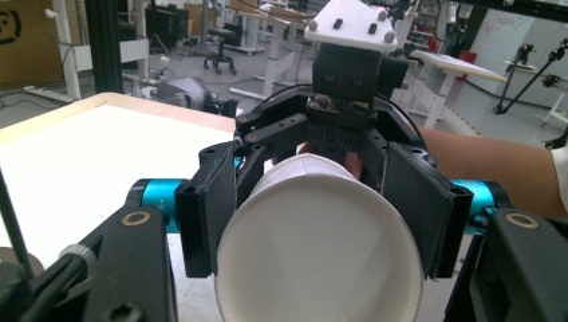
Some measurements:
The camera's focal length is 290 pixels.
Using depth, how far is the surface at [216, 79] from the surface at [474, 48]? Roughly 3.79 meters in a straight line.
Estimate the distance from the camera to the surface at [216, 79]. Roughly 3.05 meters from the viewpoint.
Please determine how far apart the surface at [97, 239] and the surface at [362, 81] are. Just about 0.17 meters.
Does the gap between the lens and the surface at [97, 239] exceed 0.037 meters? Yes.
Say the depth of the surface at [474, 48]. It's about 4.23 meters away.
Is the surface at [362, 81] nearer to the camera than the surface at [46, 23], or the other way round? The nearer one is the surface at [362, 81].
